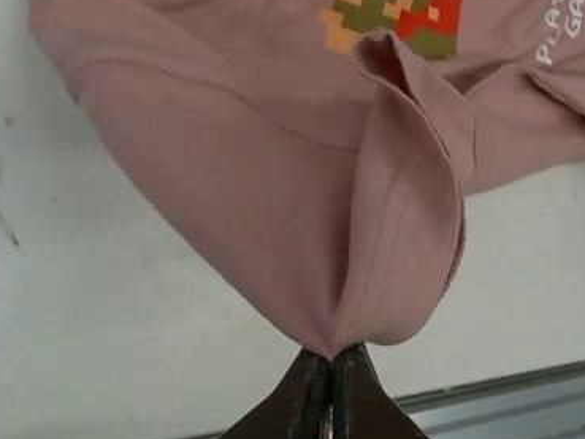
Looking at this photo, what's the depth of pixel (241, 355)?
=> about 0.351 m
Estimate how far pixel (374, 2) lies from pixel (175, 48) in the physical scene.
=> about 0.118 m
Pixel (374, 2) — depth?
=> about 0.344 m
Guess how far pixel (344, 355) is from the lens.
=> about 0.124 m
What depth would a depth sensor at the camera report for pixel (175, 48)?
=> about 0.296 m
